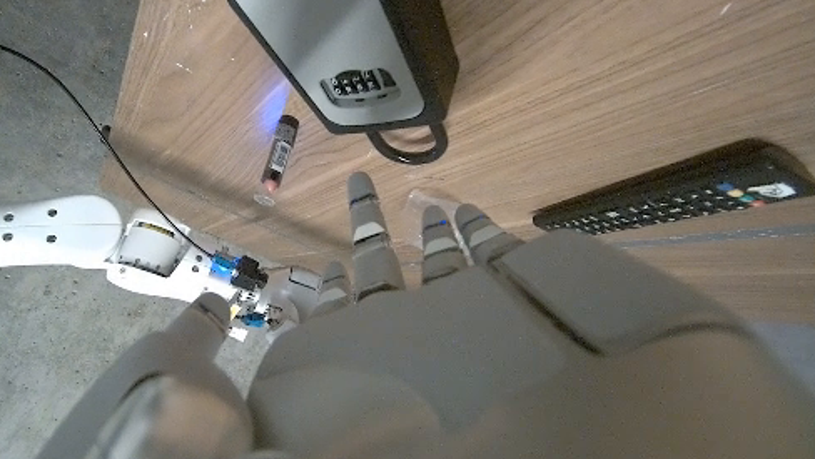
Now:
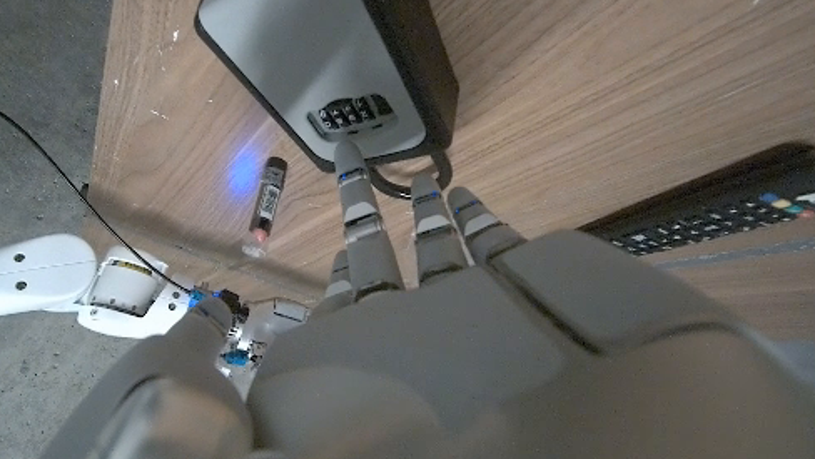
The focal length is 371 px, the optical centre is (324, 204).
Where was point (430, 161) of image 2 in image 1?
[428, 130]
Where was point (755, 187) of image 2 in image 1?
[714, 177]
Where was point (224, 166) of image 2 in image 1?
[240, 119]
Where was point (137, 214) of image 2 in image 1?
[155, 158]
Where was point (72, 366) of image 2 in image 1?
[90, 293]
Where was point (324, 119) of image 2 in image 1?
[335, 86]
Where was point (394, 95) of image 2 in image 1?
[398, 72]
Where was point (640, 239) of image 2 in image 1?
[613, 216]
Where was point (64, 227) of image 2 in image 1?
[82, 165]
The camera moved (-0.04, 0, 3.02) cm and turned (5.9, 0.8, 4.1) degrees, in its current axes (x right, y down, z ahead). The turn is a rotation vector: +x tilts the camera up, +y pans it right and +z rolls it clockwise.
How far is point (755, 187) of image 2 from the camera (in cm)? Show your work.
In image 1: (714, 177)
Lens distortion: small
With the camera's turn undone = (714, 177) rotated by (-5.9, -0.8, -4.1) degrees = (699, 188)
Disparity in x = 699 - 755 = -56 px
Pixels from centre = 699 - 324 = 375 px
Depth = (focal length * move right - pixels from centre * move ahead) / disparity = (371 * (-0.04) - 375 * 3.02) / (-56) = (-14.84 - 1132.5) / (-56) = -1147.34 / (-56) = 20.5 cm
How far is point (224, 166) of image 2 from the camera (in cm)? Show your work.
In image 1: (240, 119)
Lens distortion: small
With the camera's turn undone = (240, 119) rotated by (-5.9, -0.8, -4.1) degrees = (232, 164)
Disparity in x = 232 - 224 = 8 px, too small to triangulate
Depth by eye ≈ 33.7 cm
